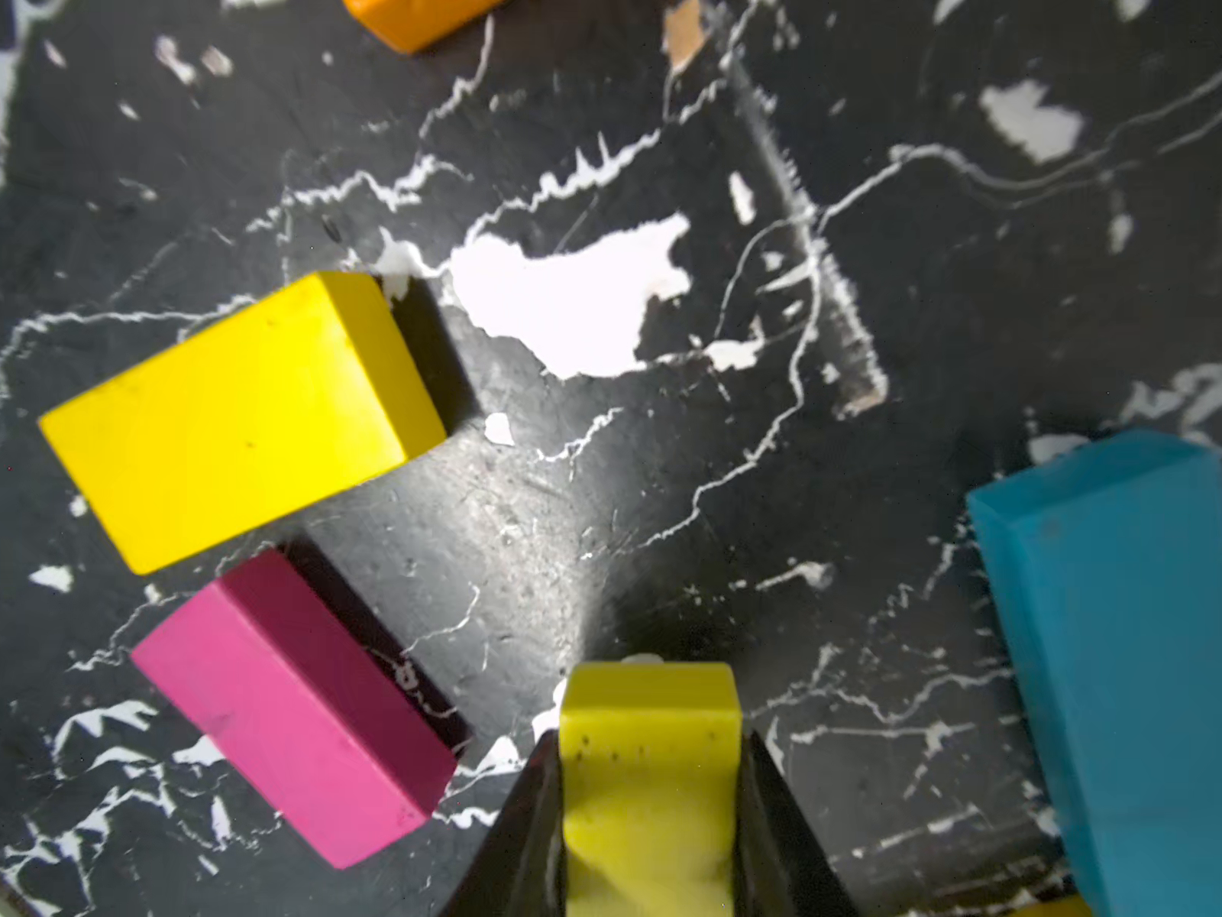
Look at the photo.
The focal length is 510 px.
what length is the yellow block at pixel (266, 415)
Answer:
It's about 6.3 cm long.
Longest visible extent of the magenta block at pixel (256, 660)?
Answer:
6.0 cm end to end.
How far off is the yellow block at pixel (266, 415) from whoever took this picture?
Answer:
Roughly 8.4 cm from the viewpoint.
